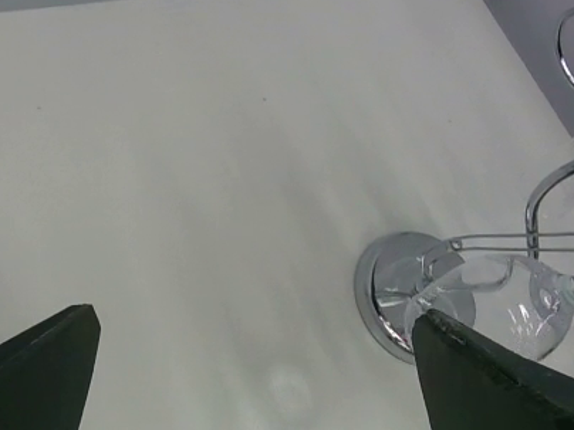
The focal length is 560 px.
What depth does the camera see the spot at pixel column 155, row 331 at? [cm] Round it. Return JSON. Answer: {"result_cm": 49}
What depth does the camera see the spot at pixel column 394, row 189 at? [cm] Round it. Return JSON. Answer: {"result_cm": 67}
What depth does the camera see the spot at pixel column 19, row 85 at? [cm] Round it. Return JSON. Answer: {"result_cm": 55}
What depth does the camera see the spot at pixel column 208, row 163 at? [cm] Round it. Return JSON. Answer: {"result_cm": 59}
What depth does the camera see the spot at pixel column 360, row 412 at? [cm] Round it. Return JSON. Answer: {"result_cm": 53}
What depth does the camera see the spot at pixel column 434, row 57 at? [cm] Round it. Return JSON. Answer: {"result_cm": 80}
